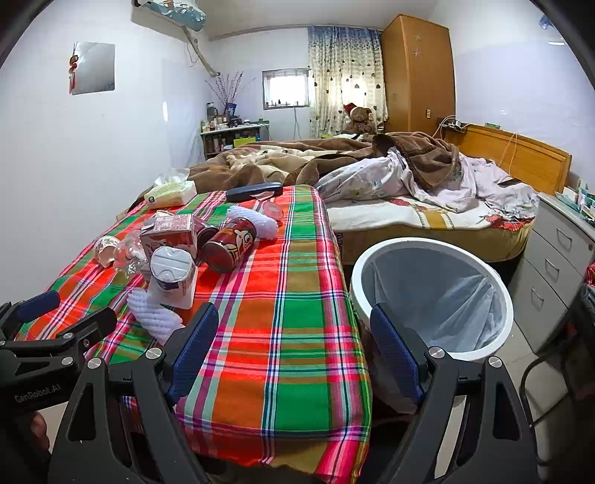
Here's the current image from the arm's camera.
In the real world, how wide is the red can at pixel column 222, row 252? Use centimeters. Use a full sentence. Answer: The real width of the red can at pixel column 222, row 252 is roughly 4.7cm.
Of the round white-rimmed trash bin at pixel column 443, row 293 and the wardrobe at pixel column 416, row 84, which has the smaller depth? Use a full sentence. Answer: From the camera's viewpoint, the closer of the round white-rimmed trash bin at pixel column 443, row 293 and the wardrobe at pixel column 416, row 84 is the round white-rimmed trash bin.
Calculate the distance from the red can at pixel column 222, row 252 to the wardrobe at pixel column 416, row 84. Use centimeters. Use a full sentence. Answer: Taking depth into account, the red can at pixel column 222, row 252 and the wardrobe at pixel column 416, row 84 are 229.6cm apart.
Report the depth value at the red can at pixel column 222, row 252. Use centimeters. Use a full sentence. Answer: From where the picture was taken, the red can at pixel column 222, row 252 is about 29.3cm away.
